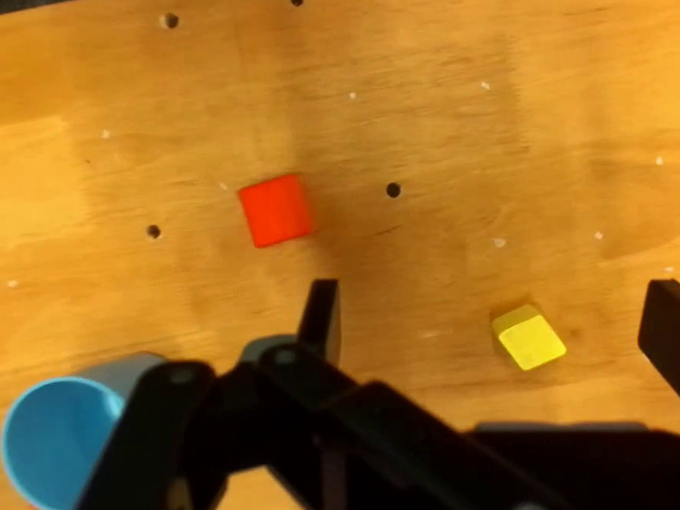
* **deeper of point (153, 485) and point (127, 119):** Point (127, 119)
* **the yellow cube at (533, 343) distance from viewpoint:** 339 mm
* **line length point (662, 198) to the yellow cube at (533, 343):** 123 mm
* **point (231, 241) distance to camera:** 379 mm
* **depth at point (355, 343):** 375 mm
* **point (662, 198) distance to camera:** 337 mm
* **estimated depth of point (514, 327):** 340 mm
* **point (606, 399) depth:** 355 mm
